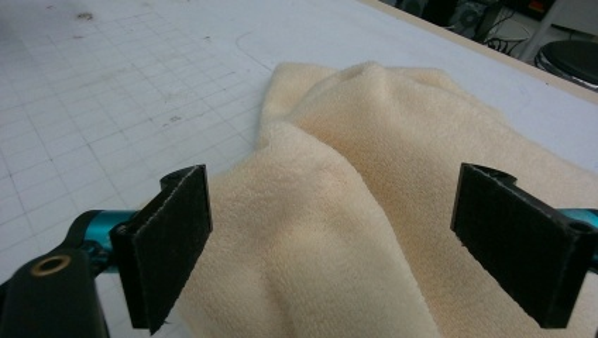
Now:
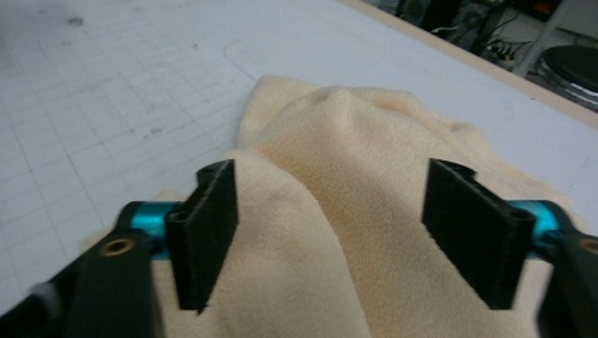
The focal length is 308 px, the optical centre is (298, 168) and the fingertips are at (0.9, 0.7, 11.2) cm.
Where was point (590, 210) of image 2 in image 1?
out of view
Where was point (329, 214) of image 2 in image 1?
[372, 187]
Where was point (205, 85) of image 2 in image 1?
[221, 74]
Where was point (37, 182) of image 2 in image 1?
[58, 170]
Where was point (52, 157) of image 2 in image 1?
[72, 145]
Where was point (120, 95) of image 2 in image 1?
[136, 85]
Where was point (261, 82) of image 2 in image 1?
[279, 69]
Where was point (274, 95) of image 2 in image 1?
[295, 80]
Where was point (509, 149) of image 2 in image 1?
[531, 132]
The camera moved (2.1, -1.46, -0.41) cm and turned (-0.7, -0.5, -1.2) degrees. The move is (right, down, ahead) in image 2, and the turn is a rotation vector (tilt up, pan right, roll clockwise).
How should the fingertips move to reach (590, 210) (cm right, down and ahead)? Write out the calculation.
Match in image 1: out of view, so can't triangulate
Depth ≈ 23.9 cm
Right of the camera ≈ 22.9 cm
Down from the camera ≈ 3.3 cm
Offset = (right, down, depth) − fingertips = (22.9, 3.3, 23.9) − (0.9, 0.7, 11.2) = (22.0, 2.6, 12.7) cm
Between the fingers? no
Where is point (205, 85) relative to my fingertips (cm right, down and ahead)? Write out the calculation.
Match in image 1: (221, 74)
Lens distortion: small
Corrected for the turn = (221, 74) rotated by (0.7, 0.5, 1.2) degrees = (226, 69)
Shift in x = 226 − 205 = 21 px
Pixels from centre = 226 − 298 = -72 px
Depth = (focal length × move right − pixels from centre × move ahead) ÷ shift = (308 × 2.1 − (-72) × (-0.41)) ÷ 21 = (646.8 − 29.52) ÷ 21 = 617.28 ÷ 21 = 29.4 cm
Right of the camera = (x − centre x) × depth ÷ focal length = (205 − 298) × 29.4 ÷ 308 = -8.9 cm
Down from the camera = (y − centre y) × depth ÷ focal length = (85 − 168) × 29.4 ÷ 308 = -7.9 cm
Offset = (right, down, depth) − fingertips = (-8.9, -7.9, 29.4) − (0.9, 0.7, 11.2) = (-9.8, -8.6, 18.2) cm
Between the fingers? no
